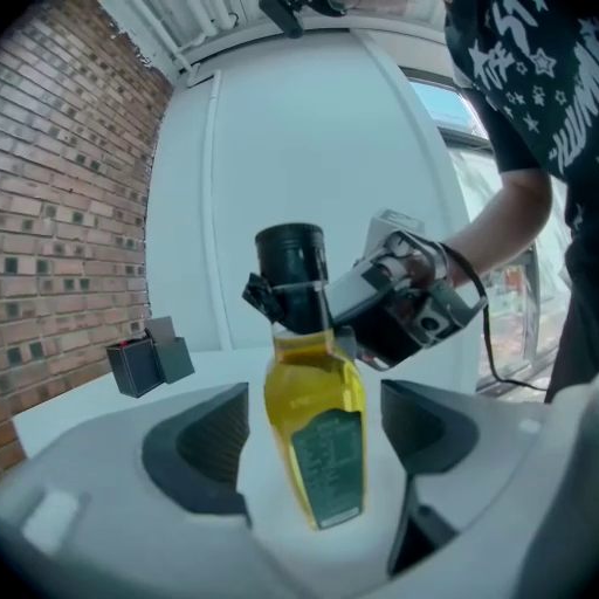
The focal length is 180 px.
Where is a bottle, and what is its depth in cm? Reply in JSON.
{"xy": [315, 393], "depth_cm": 7.0}
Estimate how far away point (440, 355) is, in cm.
52.0
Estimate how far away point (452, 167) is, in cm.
47.2
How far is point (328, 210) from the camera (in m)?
0.59
